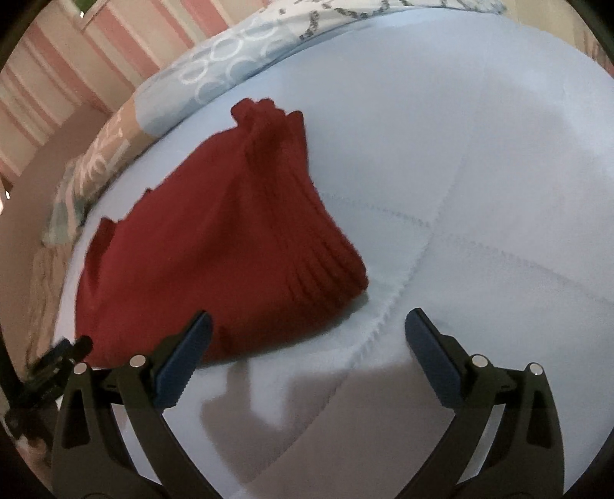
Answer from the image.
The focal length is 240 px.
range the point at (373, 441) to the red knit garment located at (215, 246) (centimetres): 15.9
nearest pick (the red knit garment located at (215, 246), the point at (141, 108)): red knit garment located at (215, 246)
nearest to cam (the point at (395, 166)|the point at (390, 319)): point at (390, 319)
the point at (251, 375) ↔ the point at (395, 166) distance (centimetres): 17.8
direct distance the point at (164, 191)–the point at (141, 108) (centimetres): 50.7
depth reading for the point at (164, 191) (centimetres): 26.6
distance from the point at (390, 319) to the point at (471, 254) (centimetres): 6.1
